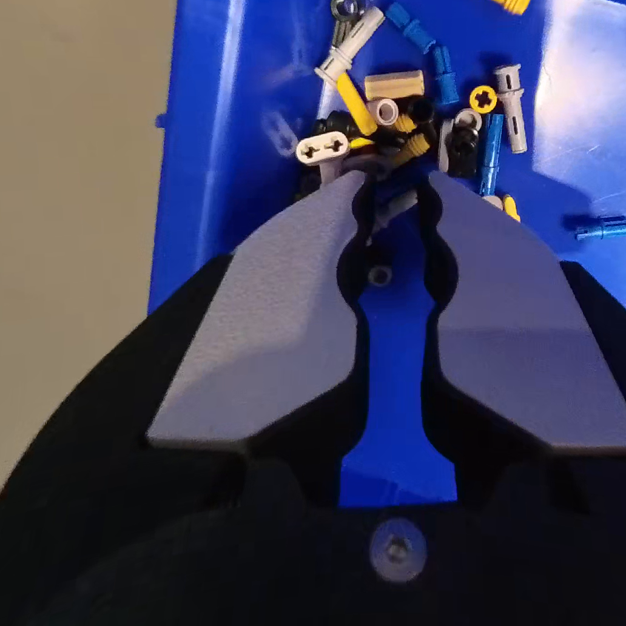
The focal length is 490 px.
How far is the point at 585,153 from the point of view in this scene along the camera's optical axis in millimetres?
122

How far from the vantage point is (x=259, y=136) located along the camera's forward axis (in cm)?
11.7

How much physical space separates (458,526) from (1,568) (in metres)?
0.048

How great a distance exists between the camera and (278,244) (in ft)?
0.328

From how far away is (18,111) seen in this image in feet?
0.593

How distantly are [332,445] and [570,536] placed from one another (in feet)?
0.116

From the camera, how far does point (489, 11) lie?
111 mm

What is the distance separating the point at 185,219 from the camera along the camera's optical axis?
0.118 m

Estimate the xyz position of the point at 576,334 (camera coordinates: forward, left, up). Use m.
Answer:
(0.076, -0.043, -0.003)

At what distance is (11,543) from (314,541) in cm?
3.3

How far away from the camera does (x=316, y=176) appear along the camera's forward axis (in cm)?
14.1

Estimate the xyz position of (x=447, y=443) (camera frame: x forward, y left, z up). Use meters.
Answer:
(0.080, -0.022, -0.019)

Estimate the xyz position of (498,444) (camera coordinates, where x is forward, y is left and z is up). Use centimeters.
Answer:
(6.9, -2.6, -1.7)

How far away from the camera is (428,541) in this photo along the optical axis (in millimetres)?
56

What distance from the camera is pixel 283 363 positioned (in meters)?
0.079
